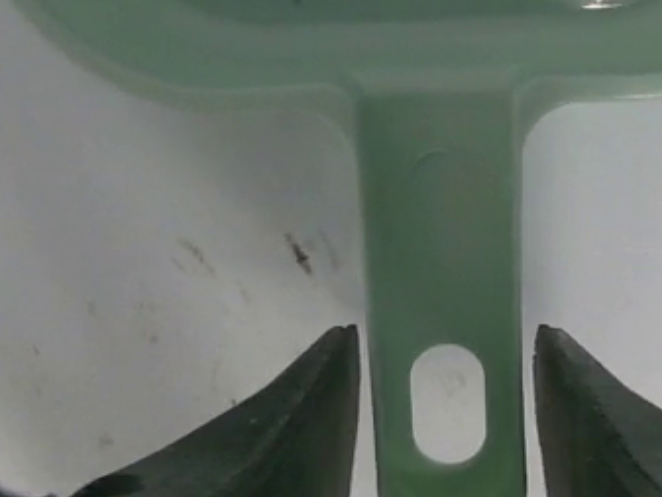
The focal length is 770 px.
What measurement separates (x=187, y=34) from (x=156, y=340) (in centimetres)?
7.3

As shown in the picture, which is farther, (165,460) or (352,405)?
(352,405)

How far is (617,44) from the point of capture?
0.128 m

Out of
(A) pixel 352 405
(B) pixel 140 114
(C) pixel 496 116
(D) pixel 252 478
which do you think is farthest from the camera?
(B) pixel 140 114

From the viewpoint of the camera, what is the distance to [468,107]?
4.61 inches

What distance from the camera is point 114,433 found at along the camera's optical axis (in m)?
0.197

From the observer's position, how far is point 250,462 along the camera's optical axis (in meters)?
0.084

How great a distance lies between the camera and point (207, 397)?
0.619 ft

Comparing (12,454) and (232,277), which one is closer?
(232,277)

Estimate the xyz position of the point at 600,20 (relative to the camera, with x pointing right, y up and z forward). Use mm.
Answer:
(49, 41, 134)

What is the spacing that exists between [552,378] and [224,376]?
9.3 centimetres

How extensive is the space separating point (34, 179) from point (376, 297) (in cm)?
8.4

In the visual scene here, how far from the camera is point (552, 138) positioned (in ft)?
0.496

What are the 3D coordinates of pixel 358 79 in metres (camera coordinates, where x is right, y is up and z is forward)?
(0.004, 0.026, 0.120)

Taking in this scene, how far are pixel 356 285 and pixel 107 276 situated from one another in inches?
2.17

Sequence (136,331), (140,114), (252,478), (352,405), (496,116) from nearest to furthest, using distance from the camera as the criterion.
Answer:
(252,478) < (496,116) < (352,405) < (140,114) < (136,331)

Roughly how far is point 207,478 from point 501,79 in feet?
0.239

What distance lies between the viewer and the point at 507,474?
13.3 cm

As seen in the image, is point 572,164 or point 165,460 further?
point 572,164

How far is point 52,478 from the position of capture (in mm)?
205

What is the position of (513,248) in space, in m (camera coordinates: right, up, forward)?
(0.030, 0.000, 0.124)

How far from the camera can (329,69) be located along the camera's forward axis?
13.0 centimetres

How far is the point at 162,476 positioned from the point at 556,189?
10.4cm
